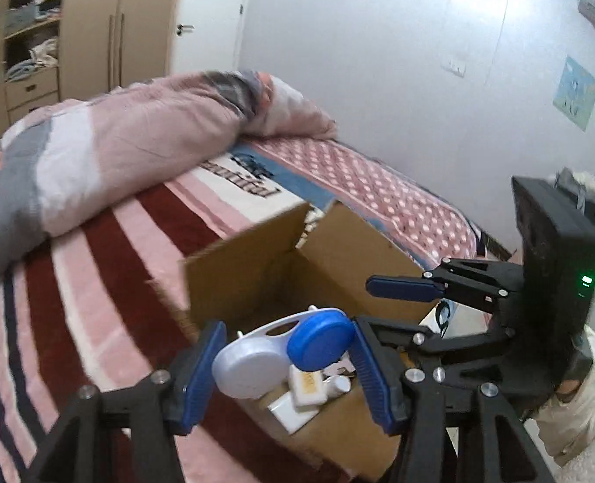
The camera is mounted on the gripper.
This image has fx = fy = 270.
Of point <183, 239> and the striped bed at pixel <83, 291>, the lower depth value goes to the striped bed at pixel <83, 291>.
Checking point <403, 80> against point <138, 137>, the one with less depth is point <138, 137>.
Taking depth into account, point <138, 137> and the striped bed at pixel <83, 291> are 339 mm apart.
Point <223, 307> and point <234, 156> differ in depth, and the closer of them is point <223, 307>.
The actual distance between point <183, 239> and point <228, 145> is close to 366 mm.
